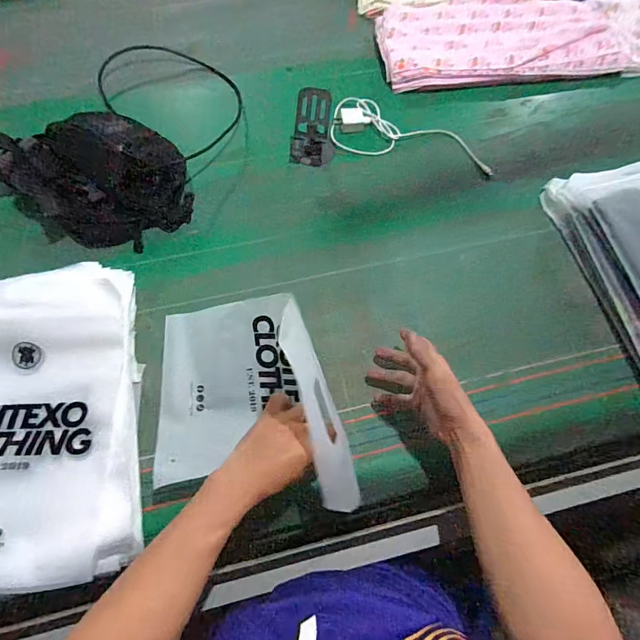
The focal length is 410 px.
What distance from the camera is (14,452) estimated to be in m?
0.507

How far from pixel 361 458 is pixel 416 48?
80.4cm

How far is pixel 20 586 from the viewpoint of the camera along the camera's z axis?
0.451 metres

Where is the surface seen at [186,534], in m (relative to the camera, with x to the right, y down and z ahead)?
(-0.128, 0.204, 0.391)

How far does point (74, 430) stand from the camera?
52.5 cm

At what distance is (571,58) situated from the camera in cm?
83.2

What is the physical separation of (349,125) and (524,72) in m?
0.382

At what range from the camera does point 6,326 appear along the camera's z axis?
0.557m

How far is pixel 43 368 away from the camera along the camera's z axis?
0.552 meters

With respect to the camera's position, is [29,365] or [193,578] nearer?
[193,578]

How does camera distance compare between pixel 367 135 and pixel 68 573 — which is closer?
pixel 68 573

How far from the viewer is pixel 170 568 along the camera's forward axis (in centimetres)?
36.9

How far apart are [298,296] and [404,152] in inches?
13.94

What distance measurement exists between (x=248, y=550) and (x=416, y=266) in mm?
471

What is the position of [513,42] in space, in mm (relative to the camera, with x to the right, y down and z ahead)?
(397, -571, 841)

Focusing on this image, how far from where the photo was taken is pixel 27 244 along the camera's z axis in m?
0.671

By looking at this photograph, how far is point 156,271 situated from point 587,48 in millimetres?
960

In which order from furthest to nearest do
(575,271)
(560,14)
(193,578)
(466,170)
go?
1. (560,14)
2. (466,170)
3. (575,271)
4. (193,578)

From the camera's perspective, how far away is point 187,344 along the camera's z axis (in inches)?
23.54

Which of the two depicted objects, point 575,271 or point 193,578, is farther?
point 575,271

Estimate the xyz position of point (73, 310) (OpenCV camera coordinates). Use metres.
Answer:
(-0.342, -0.013, 0.567)

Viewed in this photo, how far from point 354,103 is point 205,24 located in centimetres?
49.5

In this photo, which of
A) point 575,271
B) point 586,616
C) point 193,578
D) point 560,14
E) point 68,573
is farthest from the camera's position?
point 560,14
